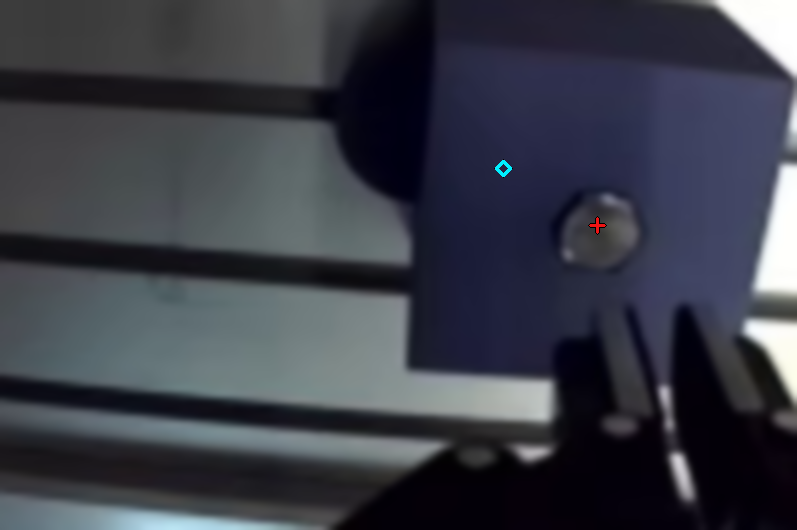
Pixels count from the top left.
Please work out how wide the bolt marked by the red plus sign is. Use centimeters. ~1.7 centimeters
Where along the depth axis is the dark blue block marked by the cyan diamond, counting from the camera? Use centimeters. ~22.0 centimeters
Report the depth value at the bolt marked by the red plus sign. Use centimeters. ~22.4 centimeters
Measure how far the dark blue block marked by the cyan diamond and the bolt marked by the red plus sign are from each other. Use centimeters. ~2.3 centimeters
